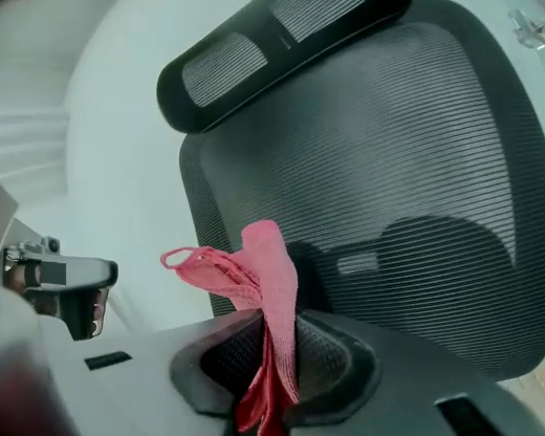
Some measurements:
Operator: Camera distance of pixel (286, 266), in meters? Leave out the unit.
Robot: 0.093
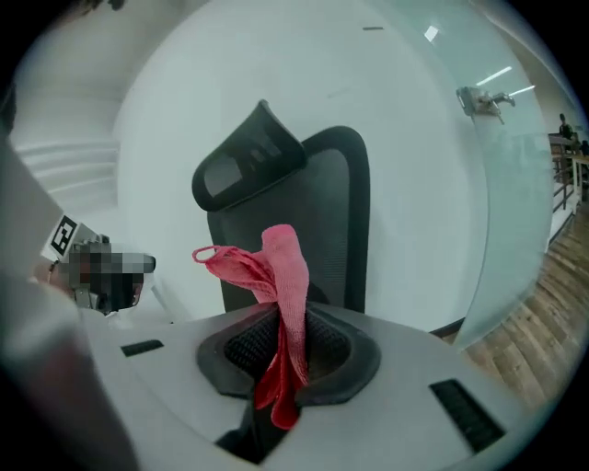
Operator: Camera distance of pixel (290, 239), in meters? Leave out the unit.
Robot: 0.103
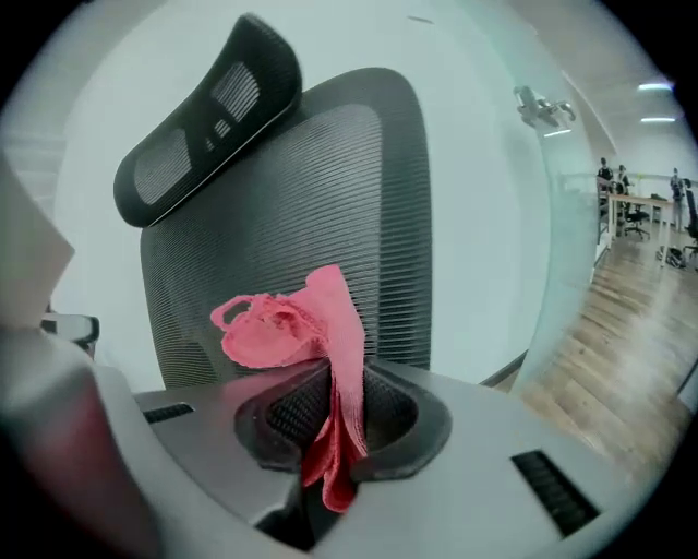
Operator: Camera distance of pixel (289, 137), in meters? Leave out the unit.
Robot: 0.132
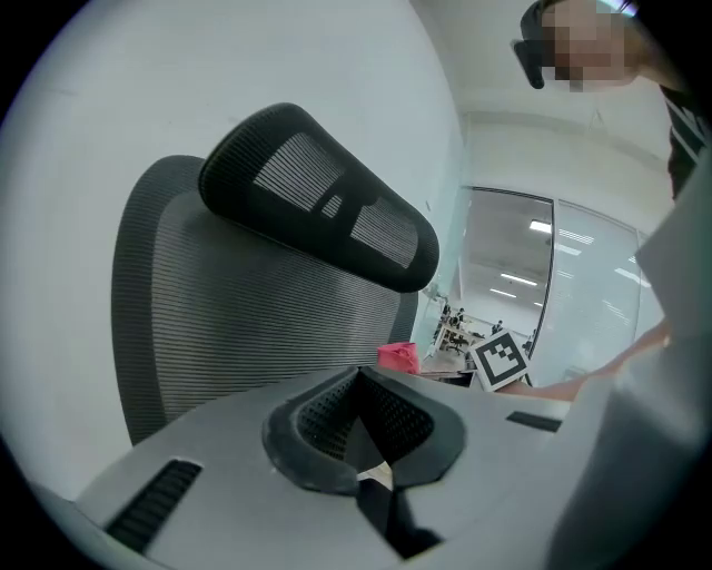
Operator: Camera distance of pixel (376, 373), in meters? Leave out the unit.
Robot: 0.096
